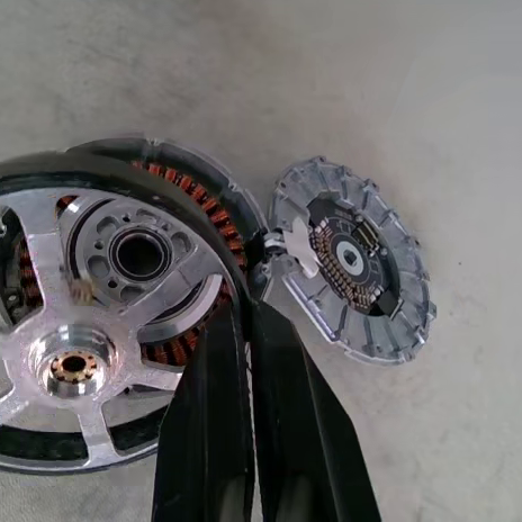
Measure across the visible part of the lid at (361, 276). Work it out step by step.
Physical size ≈ 8.8 cm
Opposite edges: (281, 175), (418, 347)
Size in the image = √((418 − 281)² + (347 − 175)²) = 220 px
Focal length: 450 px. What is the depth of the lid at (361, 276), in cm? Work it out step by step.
Distance from the camera = focal length × physical size / size in the image = 450 × 8.8 / 220 = 18.0 cm
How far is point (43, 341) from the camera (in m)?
0.087
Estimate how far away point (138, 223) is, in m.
0.125
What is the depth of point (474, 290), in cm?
21.8
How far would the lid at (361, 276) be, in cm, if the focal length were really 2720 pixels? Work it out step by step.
Distance from the camera = focal length × physical size / size in the image = 2720 × 8.8 / 220 = 108.8 cm
